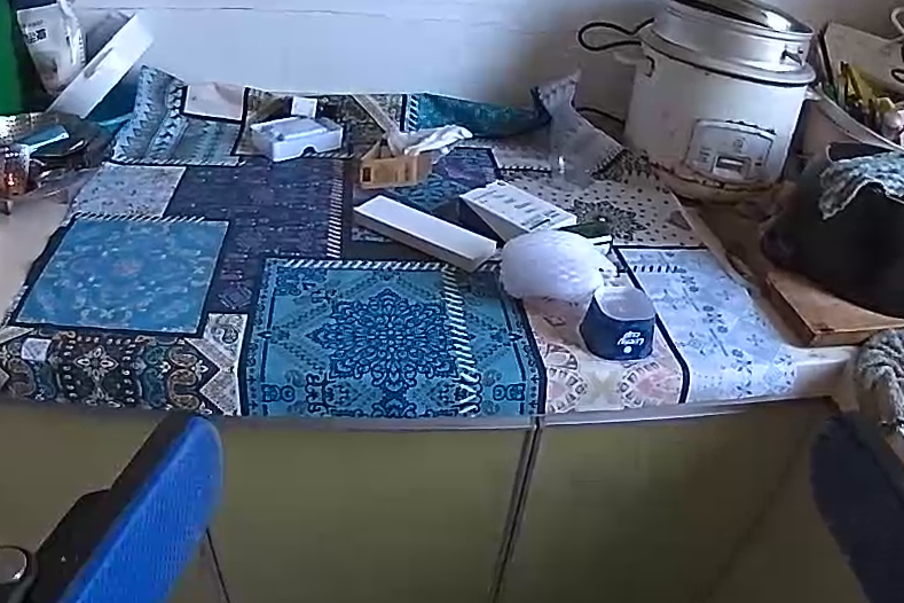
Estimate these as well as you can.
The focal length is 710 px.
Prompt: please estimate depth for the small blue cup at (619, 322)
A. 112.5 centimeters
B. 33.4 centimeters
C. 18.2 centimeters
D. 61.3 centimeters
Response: D.

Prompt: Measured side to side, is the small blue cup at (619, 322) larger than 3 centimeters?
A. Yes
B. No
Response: A.

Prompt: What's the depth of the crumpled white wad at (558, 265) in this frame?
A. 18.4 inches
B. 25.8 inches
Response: B.

